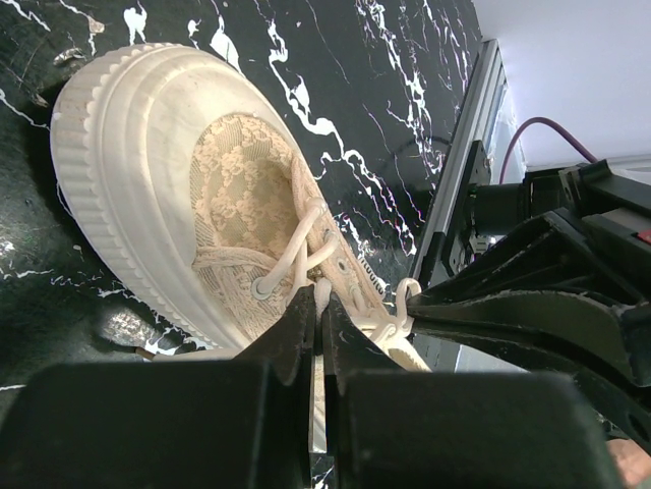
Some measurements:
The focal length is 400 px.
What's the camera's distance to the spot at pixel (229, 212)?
roughly 166 mm
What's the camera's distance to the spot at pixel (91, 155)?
roughly 115 mm
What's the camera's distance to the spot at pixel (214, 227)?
roughly 148 mm
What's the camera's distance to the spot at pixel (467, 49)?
roughly 518 mm
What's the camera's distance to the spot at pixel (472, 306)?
roughly 164 mm
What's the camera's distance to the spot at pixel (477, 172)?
roughly 516 mm
